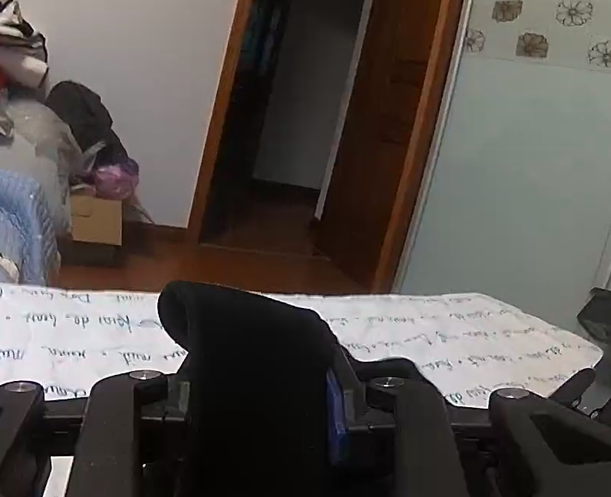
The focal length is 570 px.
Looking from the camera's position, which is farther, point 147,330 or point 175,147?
point 175,147

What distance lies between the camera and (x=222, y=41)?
256.4 cm

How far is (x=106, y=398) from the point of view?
95 millimetres

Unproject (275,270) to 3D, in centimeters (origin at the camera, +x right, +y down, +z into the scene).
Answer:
(-13.8, 10.5, 268.9)

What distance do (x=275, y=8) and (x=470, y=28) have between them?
5.793 ft

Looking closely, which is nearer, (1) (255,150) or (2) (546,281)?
(2) (546,281)

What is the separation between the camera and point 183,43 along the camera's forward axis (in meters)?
2.468

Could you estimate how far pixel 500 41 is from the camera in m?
1.520

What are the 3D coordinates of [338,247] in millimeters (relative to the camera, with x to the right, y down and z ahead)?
(167, -4, 2927)

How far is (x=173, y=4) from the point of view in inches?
93.87

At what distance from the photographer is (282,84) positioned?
3.478 metres

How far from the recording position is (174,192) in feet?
8.802

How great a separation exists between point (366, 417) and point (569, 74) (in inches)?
56.04

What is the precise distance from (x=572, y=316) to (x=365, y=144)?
5.842 feet

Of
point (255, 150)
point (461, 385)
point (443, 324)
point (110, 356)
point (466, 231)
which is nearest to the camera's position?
point (110, 356)

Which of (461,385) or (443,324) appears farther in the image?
(443,324)

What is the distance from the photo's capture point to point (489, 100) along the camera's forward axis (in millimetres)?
1558

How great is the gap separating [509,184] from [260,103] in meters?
2.269

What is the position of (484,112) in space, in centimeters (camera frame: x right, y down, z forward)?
(52.3, -38.7, 156.8)

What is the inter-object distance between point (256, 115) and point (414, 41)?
1278 mm

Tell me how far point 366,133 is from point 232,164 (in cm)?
96.3

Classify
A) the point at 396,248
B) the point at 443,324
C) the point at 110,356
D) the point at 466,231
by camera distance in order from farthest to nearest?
the point at 396,248 > the point at 466,231 > the point at 443,324 > the point at 110,356

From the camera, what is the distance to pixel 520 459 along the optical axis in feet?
0.257
